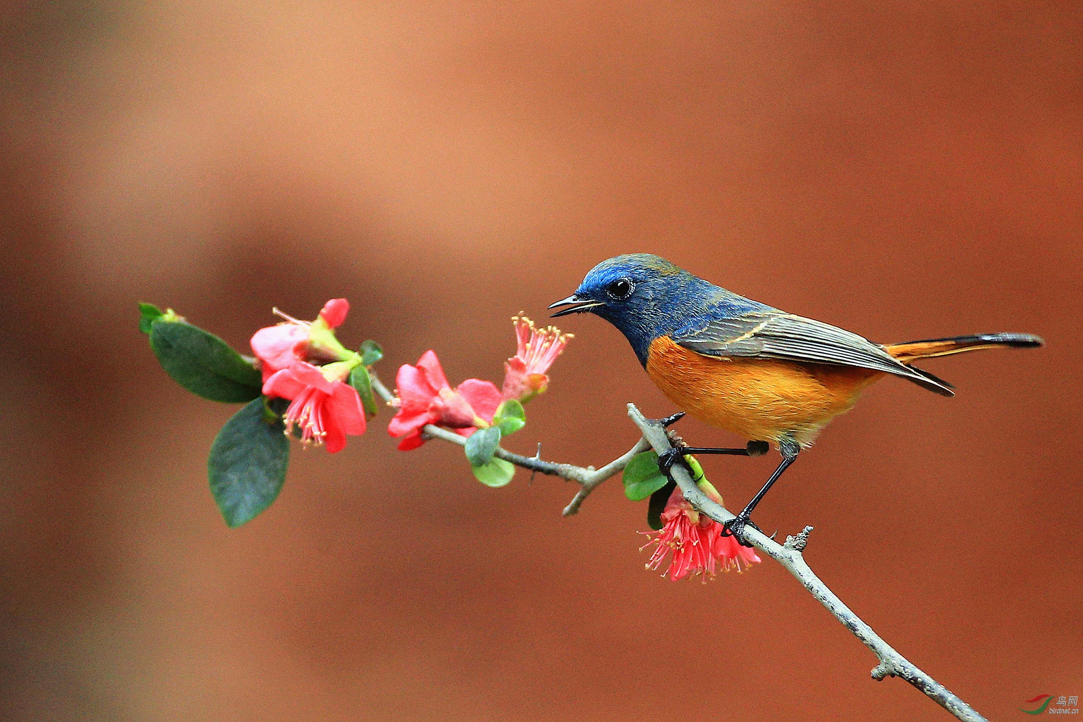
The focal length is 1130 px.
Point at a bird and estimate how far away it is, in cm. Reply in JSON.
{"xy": [748, 357], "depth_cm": 34.1}
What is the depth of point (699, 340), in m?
0.34
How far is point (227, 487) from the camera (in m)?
0.33
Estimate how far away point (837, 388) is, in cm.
34.3
